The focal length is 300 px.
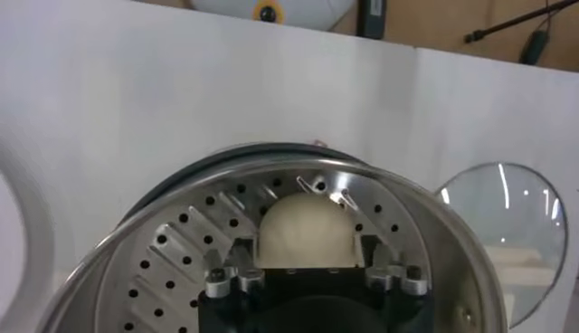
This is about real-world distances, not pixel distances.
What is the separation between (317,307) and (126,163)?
0.297 m

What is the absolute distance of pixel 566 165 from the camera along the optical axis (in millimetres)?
474

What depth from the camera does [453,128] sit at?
0.433 meters

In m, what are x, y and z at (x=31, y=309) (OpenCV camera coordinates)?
(-0.298, 0.158, 0.340)

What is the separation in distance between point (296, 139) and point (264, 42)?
0.124 m

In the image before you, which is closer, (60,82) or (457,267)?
(457,267)

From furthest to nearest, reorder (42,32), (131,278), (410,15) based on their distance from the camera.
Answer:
(410,15), (42,32), (131,278)

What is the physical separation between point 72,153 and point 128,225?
9.70 inches

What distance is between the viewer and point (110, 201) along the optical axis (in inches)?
13.43

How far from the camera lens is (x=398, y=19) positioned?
1.066m

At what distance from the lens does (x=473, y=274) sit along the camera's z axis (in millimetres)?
206

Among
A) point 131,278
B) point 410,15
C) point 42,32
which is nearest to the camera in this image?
point 131,278

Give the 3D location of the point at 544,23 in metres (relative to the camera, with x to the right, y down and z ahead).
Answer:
(0.957, -0.555, 1.135)

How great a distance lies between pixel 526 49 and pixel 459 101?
1028mm

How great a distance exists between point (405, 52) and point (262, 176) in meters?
0.304

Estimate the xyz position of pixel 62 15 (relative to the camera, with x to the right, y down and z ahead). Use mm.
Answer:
(-238, -160, 308)

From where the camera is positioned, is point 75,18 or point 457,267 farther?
point 75,18

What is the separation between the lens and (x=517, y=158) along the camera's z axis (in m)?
0.457

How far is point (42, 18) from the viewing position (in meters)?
0.305

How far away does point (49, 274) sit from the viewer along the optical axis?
1.111 ft

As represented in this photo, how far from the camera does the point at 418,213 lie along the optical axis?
247 millimetres

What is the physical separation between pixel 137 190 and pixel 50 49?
17.0 cm

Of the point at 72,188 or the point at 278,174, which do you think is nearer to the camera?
the point at 278,174
